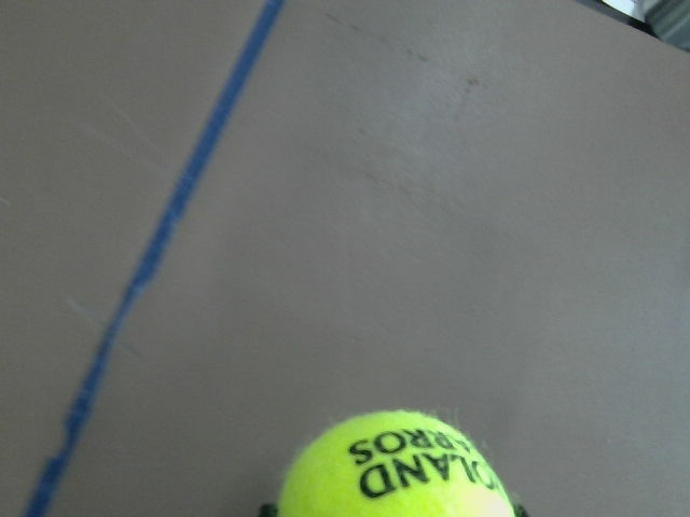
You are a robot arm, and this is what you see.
the spot at pixel (14, 199) observed depth (cm) = 26.5
Euclidean distance the spot at pixel (446, 173) to the spot at pixel (657, 67) (cm) = 15.7
estimated depth of the spot at pixel (411, 243) (cm) = 28.2
the spot at pixel (463, 322) depth from viewpoint (cm) = 27.9
the spot at pixel (654, 227) depth value (cm) = 29.8
the spot at pixel (342, 289) to the spot at pixel (463, 322) dist (cm) = 7.0
the spot at pixel (657, 67) camera distance (cm) = 31.4
